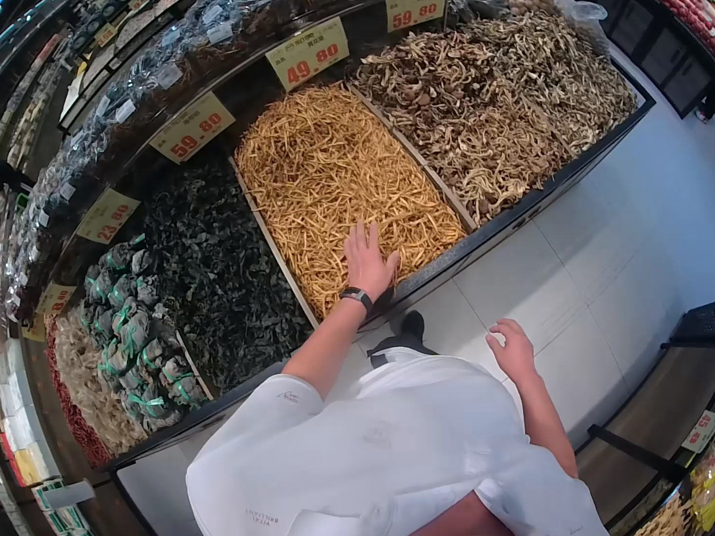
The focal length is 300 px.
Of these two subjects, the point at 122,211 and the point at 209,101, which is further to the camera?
the point at 122,211

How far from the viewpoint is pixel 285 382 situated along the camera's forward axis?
1.226ft

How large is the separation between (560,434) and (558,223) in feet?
4.531

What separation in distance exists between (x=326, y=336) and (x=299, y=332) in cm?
23.4

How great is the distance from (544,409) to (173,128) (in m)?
1.032

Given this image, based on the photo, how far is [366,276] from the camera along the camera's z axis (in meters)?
0.604

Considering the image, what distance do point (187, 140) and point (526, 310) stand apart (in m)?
1.771

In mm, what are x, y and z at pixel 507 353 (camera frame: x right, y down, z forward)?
(301, 174, 530)

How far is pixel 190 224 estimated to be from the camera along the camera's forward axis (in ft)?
2.245

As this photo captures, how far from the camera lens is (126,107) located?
481 millimetres

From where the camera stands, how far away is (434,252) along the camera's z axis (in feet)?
2.295

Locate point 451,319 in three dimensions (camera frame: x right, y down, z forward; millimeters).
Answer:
(505, 278, 1533)

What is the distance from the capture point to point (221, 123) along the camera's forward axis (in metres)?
0.696

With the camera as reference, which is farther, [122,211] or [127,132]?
[122,211]

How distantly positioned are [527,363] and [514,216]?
0.365 meters

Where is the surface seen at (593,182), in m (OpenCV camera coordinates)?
(1.304, -0.478, 1.219)

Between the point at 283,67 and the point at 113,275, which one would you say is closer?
the point at 283,67

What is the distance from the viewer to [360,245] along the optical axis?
2.094 ft

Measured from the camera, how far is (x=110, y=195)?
60.2 cm

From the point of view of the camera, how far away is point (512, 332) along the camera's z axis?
1.802 ft

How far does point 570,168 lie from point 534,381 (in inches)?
24.36
